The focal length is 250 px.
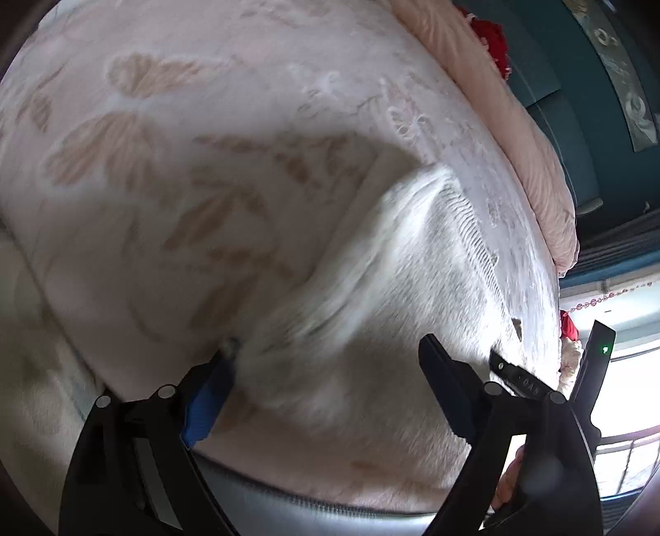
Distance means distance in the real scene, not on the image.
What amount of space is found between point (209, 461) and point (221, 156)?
6.40 inches

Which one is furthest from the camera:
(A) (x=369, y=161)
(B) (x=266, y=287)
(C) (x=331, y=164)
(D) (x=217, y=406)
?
(A) (x=369, y=161)

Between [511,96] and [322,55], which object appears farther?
[511,96]

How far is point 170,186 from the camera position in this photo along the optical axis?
0.353 ft

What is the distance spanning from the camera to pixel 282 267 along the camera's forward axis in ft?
0.45

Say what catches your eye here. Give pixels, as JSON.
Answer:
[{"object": "bright window", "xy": [627, 392]}, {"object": "sweater", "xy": [396, 264]}, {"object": "folded pink quilt", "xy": [532, 136]}]

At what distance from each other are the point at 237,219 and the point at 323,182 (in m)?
0.07

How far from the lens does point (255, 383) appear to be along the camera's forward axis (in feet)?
0.34

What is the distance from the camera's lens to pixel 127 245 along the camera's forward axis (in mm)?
91

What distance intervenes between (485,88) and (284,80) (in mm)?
838

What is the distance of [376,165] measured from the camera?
0.20 metres

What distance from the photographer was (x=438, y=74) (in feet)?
1.63

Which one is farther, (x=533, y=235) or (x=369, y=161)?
(x=533, y=235)

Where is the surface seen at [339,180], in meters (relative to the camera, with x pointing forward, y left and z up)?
(0.176, -0.007, 0.062)

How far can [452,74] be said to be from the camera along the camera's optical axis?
0.59 metres

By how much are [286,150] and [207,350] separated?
12.9 centimetres

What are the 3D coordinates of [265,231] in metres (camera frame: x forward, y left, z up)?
(0.135, 0.036, 0.020)

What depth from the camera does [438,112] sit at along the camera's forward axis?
1.217ft
